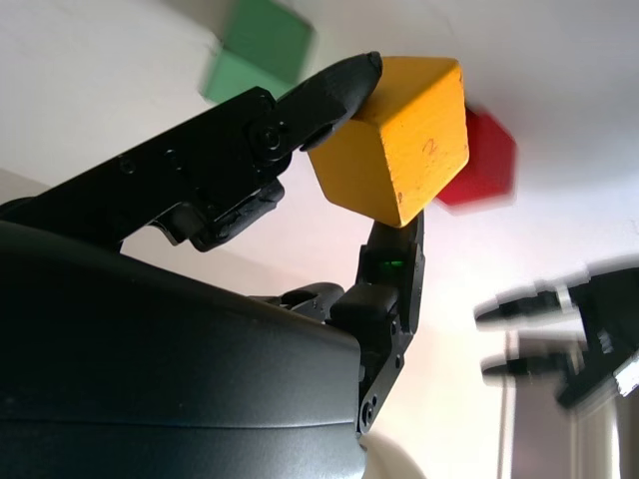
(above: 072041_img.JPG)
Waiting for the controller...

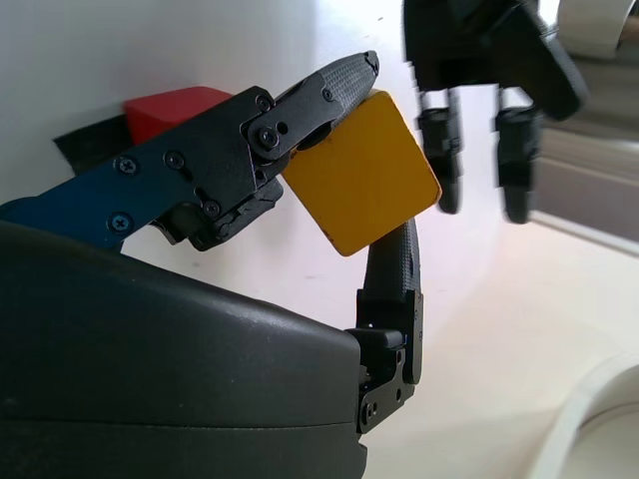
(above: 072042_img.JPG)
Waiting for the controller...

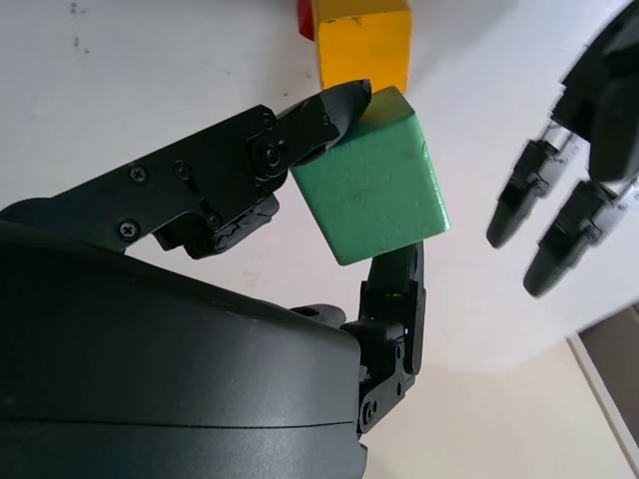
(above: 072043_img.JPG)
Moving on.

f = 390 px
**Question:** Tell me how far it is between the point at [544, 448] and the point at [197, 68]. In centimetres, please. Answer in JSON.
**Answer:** {"estimate_cm": 100.1}

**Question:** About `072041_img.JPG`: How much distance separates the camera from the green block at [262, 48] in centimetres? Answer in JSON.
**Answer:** {"estimate_cm": 20.4}

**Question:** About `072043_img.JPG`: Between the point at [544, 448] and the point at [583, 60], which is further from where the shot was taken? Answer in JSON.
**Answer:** {"estimate": "point at [544, 448]"}

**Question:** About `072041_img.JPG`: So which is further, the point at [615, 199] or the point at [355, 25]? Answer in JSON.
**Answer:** {"estimate": "point at [615, 199]"}

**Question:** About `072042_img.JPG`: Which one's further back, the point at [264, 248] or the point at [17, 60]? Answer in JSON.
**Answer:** {"estimate": "point at [264, 248]"}

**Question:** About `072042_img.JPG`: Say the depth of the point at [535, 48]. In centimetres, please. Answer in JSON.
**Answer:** {"estimate_cm": 18.0}

